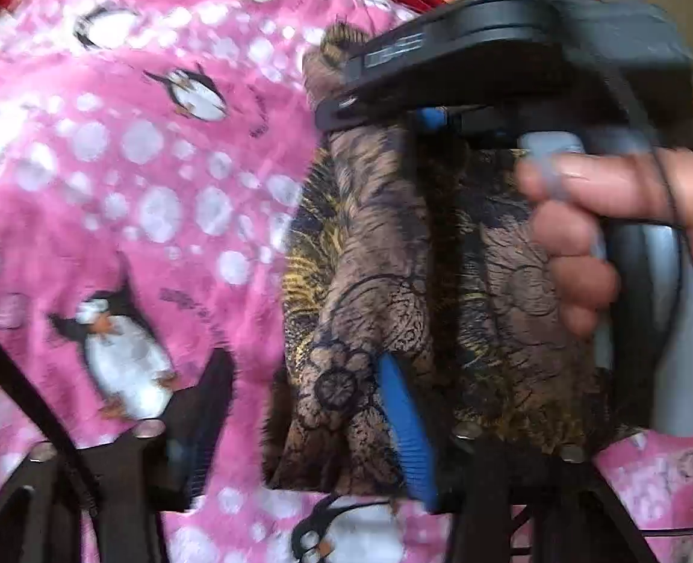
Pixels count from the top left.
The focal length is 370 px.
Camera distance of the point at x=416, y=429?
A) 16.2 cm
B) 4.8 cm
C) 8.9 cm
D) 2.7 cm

C)

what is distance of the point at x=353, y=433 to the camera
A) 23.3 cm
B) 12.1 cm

B)

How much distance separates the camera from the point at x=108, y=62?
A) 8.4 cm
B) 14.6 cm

B)

